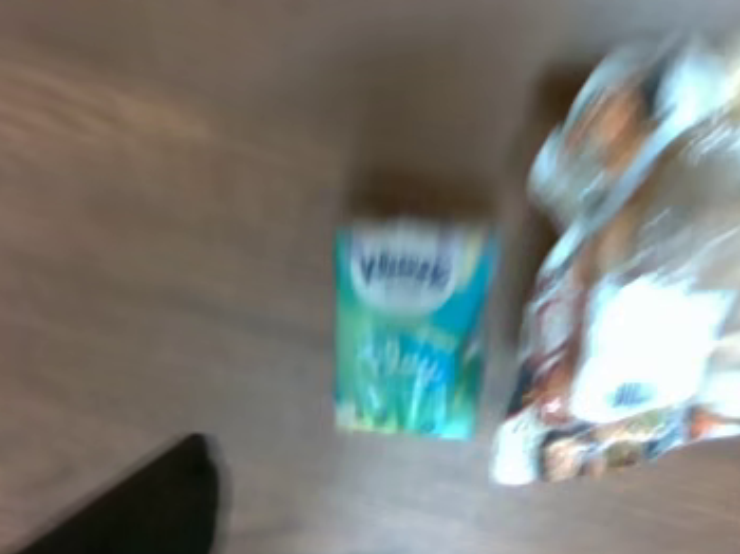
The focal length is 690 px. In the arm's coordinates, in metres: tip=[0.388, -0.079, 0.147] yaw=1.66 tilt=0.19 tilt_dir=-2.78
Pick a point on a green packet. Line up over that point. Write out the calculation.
Green packet: at (415, 265)
Where the gripper would land: (478, 212)
Gap right in the picture ≈ -0.020 m
Gap up in the picture ≈ -0.012 m
Picture right, in the arm's axes = (cos(yaw), sin(yaw)) = (cos(1.66), sin(1.66)) = (-0.089, 0.996)
Picture up, in the arm's axes = (-sin(yaw), cos(yaw)) = (-0.996, -0.089)
Move = gap right * picture right + gap up * picture up = -0.020 * (-0.089, 0.996) + (-0.012) * (-0.996, -0.089) = (0.014, -0.019) m
Goal = tip + move = (0.388, -0.079) + (0.014, -0.019) = (0.402, -0.098) m
Distance to move = sqrt(0.014^2 + (-0.019)^2) = 0.024 m
Lined up before the move (within 0.02 m)? 0.024 >= 0.02, so no
